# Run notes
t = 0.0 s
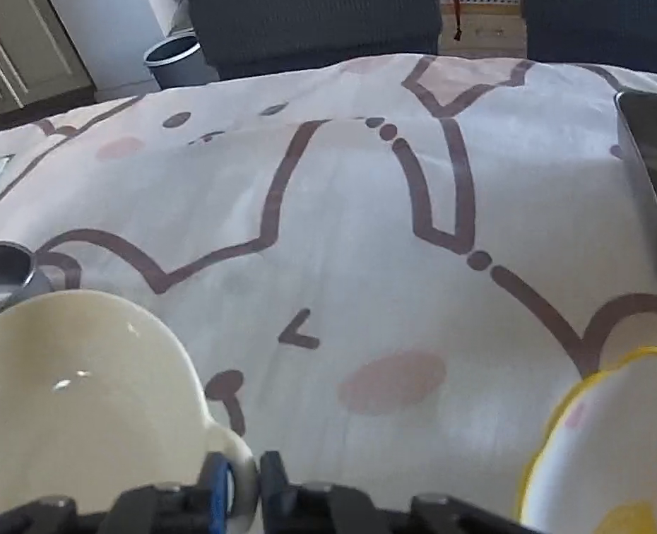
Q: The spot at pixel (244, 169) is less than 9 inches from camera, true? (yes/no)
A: no
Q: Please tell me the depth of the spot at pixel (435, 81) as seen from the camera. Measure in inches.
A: about 15.7 inches
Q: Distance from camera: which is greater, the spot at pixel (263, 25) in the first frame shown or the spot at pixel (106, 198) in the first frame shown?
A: the spot at pixel (263, 25) in the first frame shown
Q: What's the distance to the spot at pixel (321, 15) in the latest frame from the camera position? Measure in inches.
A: about 30.0 inches
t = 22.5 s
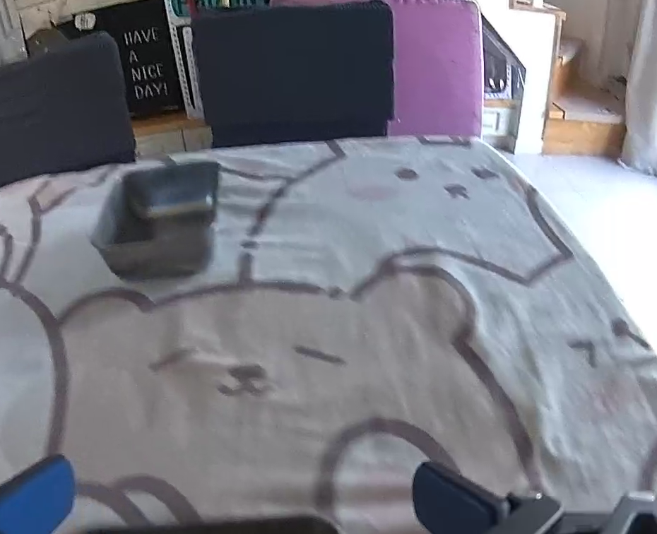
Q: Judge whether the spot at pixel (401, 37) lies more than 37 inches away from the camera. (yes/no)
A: yes
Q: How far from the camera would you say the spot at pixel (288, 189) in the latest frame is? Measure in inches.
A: about 21.1 inches
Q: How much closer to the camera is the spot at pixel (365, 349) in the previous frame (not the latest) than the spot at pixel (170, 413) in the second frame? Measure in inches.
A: 2.6 inches
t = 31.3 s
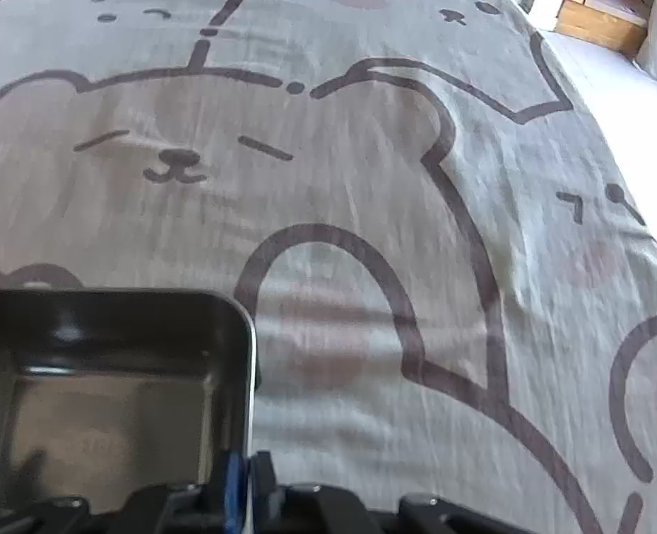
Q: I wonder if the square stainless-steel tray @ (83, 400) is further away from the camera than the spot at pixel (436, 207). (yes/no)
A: no
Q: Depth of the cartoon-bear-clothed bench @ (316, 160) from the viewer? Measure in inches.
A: about 12.2 inches
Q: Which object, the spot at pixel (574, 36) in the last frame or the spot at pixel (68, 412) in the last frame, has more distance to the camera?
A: the spot at pixel (574, 36) in the last frame
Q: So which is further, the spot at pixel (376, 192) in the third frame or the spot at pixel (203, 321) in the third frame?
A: the spot at pixel (376, 192) in the third frame
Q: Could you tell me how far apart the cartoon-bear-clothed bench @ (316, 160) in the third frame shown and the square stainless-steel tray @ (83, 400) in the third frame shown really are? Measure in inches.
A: about 7.6 inches
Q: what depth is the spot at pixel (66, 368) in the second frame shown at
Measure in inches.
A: about 13.7 inches
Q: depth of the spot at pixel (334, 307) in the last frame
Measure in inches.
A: about 10.0 inches
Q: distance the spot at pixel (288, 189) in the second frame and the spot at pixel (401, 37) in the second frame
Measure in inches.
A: about 56.8 inches
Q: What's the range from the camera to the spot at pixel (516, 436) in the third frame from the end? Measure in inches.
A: about 8.3 inches
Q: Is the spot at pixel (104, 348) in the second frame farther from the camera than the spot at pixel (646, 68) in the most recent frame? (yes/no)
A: no
